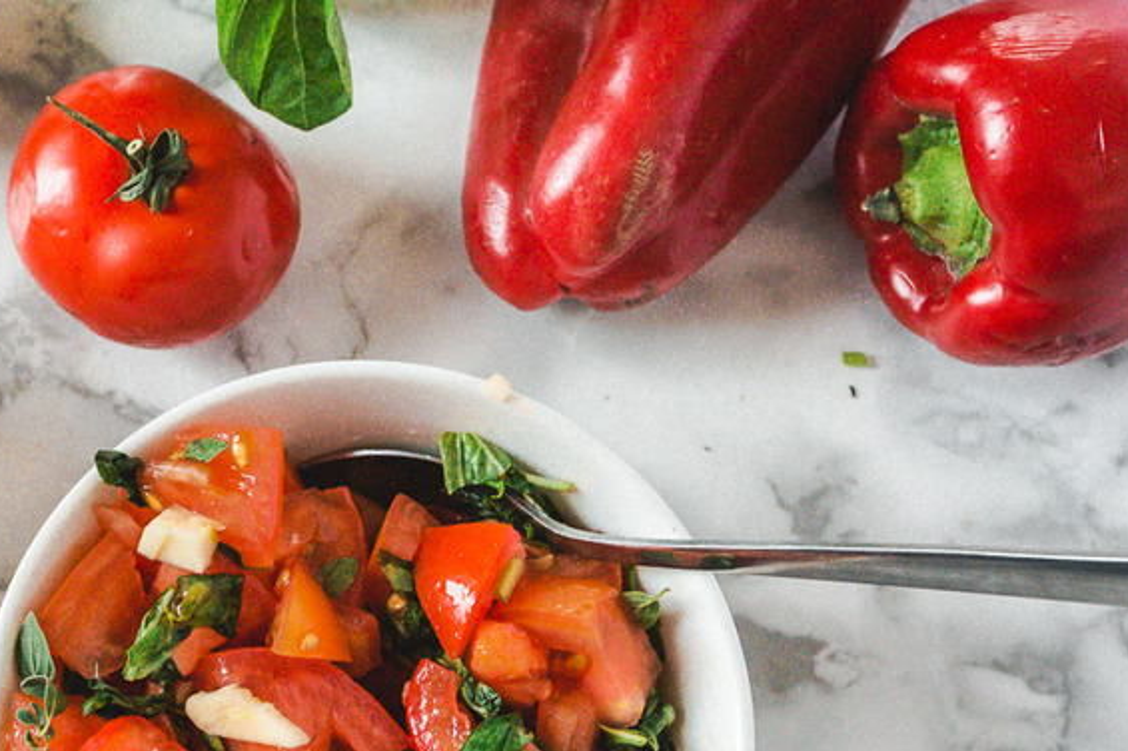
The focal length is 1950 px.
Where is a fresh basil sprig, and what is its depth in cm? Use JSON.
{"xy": [36, 684], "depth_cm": 36.6}
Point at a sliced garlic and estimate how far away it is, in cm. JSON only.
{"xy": [242, 718], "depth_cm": 36.3}
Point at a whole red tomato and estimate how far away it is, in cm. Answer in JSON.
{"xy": [152, 208], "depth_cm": 39.2}
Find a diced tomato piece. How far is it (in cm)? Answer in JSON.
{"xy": [308, 712], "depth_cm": 36.6}
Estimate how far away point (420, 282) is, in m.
0.436
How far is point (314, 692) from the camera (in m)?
0.368
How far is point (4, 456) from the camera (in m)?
0.431
